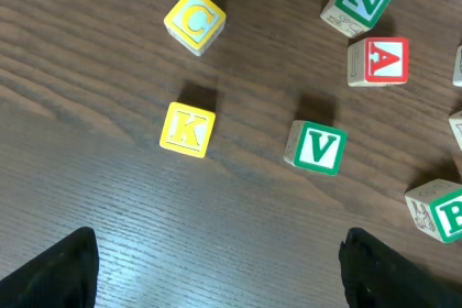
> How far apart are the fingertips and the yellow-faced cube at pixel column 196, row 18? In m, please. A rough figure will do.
About 0.16 meters.
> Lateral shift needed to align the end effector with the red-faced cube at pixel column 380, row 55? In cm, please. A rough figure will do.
Right 11 centimeters.
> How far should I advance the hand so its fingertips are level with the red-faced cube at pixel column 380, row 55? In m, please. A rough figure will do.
About 0.15 meters.
